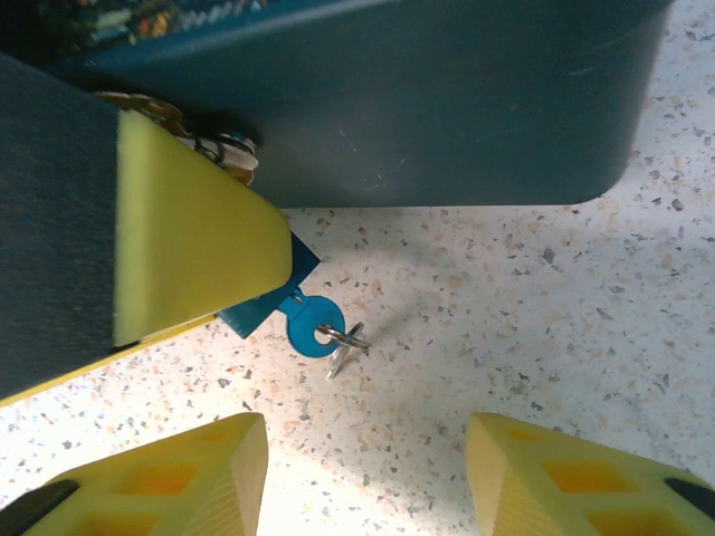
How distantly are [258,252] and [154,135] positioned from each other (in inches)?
1.12

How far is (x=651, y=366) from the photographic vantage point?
112 mm

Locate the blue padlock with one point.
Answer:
[259, 305]

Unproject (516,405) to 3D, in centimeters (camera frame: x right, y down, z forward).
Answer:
(4.3, 3.7, 11.9)

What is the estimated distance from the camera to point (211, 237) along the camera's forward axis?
7.4 cm

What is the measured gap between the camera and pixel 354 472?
12.9 centimetres

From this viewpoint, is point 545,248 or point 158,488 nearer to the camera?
point 158,488

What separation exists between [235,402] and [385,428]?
2.03 inches

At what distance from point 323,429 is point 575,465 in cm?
8.0

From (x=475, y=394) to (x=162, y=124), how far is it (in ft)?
0.334

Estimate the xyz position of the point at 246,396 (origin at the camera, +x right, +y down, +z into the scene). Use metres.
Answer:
(-0.037, 0.041, 0.144)

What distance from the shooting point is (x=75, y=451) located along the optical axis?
160 millimetres

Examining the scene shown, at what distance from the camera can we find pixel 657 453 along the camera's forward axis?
0.353 ft

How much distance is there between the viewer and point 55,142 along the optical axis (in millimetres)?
56

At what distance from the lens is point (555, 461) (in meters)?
0.070

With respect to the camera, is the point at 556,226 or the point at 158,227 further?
the point at 556,226

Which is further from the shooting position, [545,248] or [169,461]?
[545,248]

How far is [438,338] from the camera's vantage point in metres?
0.129
